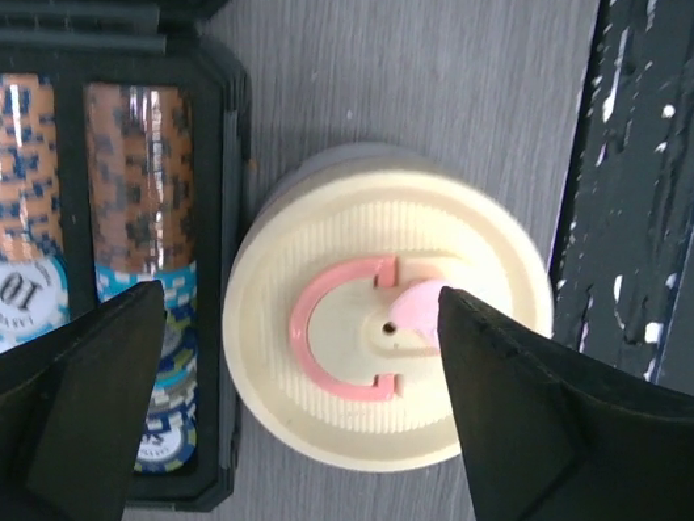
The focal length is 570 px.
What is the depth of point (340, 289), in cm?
19.4
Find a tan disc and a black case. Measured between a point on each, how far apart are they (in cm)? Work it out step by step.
Tan disc: at (377, 231), depth ≈ 19.5 cm
Black case: at (79, 13), depth ≈ 19.7 cm
Gap in the image plane ≈ 12.9 cm
Depth gap = 19.7 − 19.5 = 0.2 cm
Straight-line distance = √(gap in the image plane² + depth gap²) = √(12.9² + 0.2²) = 12.9 cm
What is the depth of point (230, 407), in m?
0.25
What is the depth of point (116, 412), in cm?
11.2
